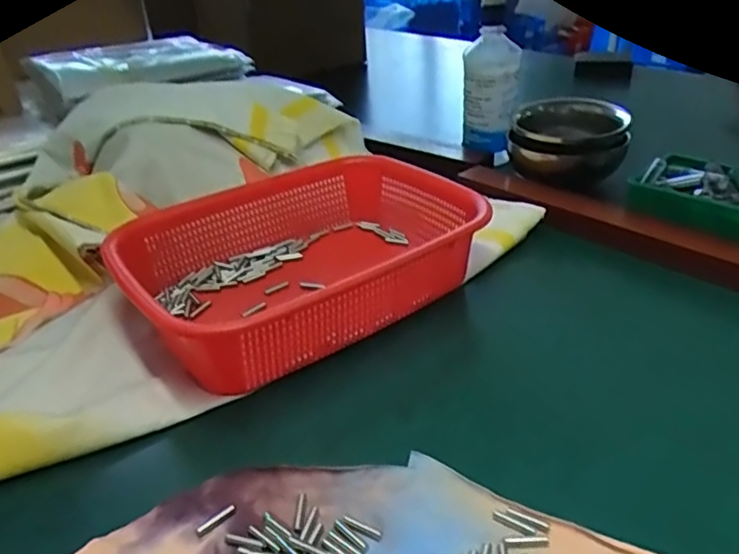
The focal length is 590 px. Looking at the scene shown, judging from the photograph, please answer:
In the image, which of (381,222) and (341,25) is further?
(341,25)

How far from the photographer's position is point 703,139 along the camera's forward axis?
964 millimetres

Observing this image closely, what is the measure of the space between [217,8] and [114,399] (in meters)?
0.864

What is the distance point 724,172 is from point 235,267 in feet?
1.517

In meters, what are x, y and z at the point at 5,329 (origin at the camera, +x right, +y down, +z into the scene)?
(-0.313, 0.045, 0.510)

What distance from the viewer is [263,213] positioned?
561mm

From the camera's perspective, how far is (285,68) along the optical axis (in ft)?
3.558

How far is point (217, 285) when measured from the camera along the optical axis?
52.0 centimetres

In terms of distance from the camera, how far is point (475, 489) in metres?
0.338

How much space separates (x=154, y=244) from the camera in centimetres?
50.4

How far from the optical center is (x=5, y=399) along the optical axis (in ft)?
1.407

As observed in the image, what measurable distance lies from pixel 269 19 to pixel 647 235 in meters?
0.746

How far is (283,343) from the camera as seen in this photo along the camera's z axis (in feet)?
1.321

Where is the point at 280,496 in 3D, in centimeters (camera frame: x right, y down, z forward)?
(-5.1, 12.7, 34.3)

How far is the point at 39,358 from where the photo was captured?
0.481 m

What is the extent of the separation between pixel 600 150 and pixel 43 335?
22.24 inches

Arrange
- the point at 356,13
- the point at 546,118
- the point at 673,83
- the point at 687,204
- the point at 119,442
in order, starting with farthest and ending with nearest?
the point at 356,13 → the point at 673,83 → the point at 546,118 → the point at 687,204 → the point at 119,442

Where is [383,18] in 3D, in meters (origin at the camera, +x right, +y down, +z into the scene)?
(0.052, -0.972, 2.232)

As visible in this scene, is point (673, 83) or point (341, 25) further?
point (341, 25)

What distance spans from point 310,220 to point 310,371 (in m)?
0.205

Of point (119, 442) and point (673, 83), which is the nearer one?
point (119, 442)

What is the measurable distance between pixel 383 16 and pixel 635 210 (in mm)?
1916

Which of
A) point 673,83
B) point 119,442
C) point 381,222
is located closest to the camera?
point 119,442
